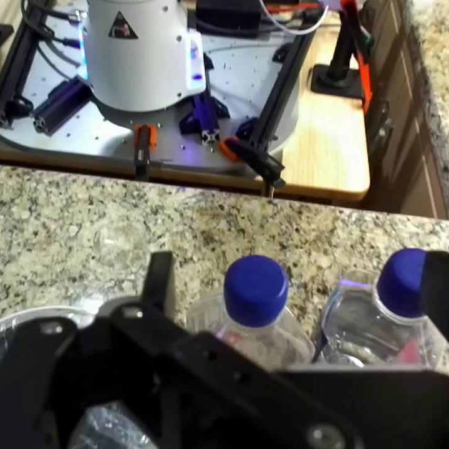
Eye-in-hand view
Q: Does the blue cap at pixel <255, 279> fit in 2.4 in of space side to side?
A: yes
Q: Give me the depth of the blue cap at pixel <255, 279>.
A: ~8.3 in
